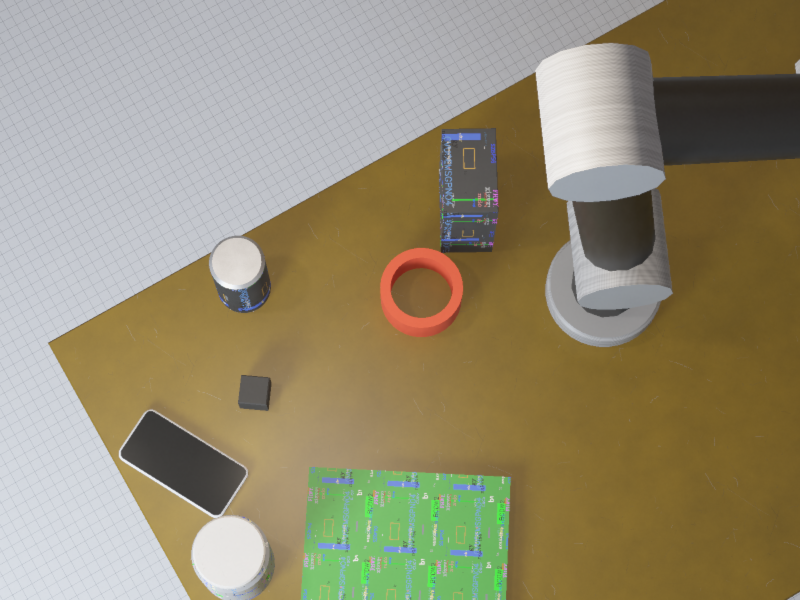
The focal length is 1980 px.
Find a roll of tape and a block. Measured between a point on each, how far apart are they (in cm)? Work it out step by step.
Roll of tape: at (425, 262), depth ≈ 243.6 cm
Block: at (254, 392), depth ≈ 238.7 cm
Offset in the image plane ≈ 26.0 cm
Depth offset = 243.6 − 238.7 = 4.9 cm
Distance = √(offset in the image plane² + depth offset²) = √(26.0² + 4.9²) = 26.5 cm
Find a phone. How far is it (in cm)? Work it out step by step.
Position in the image: (183, 463)
Edge pixels: (132, 431), (235, 495)
Span in the image = √((235 − 132)² + (495 − 431)²) = 121 px
Real span ≈ 14.8 cm
Distance from the camera = focal length × real span ÷ span in the image = 1980 × 14.8 ÷ 121 = 242.2 cm
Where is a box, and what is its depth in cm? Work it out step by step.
Position in the image: (468, 190)
Edge pixels: (439, 190), (497, 190)
Span in the image = 497 − 439 = 58 px
Real span ≈ 6.8 cm
Distance from the camera = focal length × real span ÷ span in the image = 1980 × 6.8 ÷ 58 = 232.1 cm
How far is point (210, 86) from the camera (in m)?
3.239
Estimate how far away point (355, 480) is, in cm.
238.2
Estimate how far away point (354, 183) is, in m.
2.490
